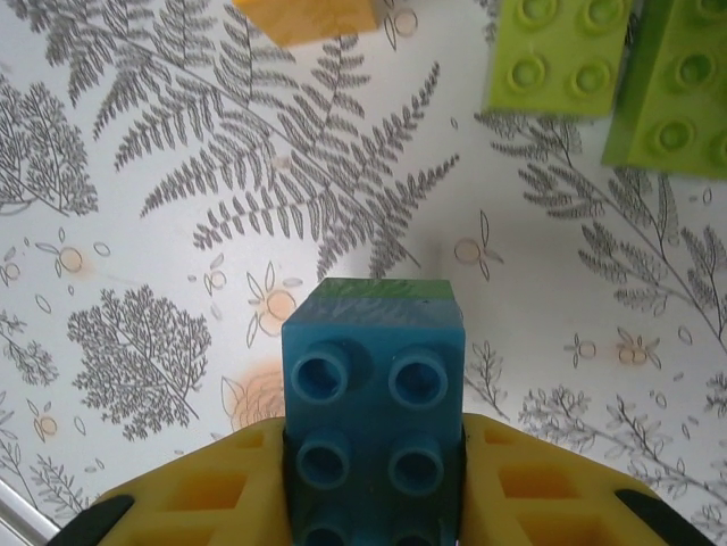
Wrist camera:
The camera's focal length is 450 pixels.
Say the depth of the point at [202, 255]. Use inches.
6 in
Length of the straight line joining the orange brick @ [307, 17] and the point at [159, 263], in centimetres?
10 cm
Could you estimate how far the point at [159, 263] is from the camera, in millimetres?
160 mm
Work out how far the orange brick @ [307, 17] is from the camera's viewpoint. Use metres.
0.12 m
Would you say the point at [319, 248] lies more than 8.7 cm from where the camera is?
yes
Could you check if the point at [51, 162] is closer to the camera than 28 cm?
yes
